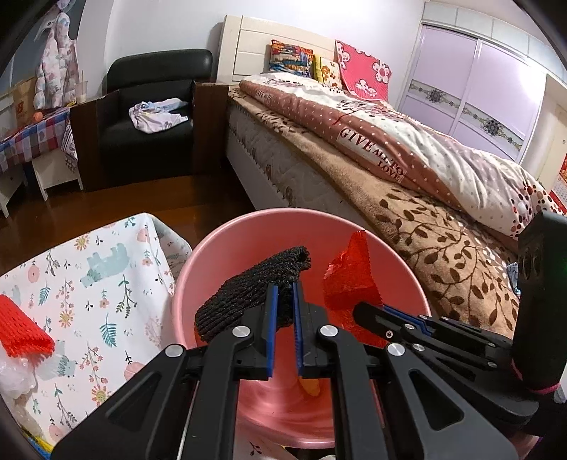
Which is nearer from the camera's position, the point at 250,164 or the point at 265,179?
the point at 265,179

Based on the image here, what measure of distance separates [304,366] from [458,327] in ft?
0.437

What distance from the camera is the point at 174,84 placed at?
1.085 meters

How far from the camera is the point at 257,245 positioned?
23.0 cm

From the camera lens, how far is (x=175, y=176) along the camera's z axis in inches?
44.19

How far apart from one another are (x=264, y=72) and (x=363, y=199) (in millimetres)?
1445

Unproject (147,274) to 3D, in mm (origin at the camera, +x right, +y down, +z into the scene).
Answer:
(-128, 39, 173)

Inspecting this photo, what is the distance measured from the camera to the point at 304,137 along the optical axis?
1.793ft

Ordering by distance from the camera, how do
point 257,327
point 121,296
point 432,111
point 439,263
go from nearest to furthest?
point 257,327, point 121,296, point 439,263, point 432,111

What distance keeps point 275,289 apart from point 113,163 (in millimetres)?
1260

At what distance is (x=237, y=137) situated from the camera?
3.236ft

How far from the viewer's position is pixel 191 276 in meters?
0.155

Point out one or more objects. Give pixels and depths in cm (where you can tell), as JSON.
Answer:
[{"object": "bed", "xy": [425, 219], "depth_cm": 33.3}, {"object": "pink bucket", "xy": [227, 248], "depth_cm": 20.1}, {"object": "floral cloth", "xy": [106, 283], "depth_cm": 15.6}, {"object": "black foam net sleeve", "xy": [248, 294]}, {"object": "orange scrap", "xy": [312, 386], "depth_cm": 26.7}, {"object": "red foam net", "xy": [21, 333]}]

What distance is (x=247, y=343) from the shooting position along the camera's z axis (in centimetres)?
7.5

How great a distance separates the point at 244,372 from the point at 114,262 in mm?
196

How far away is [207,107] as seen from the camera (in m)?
0.941

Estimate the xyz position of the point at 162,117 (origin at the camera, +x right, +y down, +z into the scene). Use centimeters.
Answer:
(-63.3, -60.4, 89.0)

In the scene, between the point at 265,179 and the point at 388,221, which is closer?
the point at 388,221
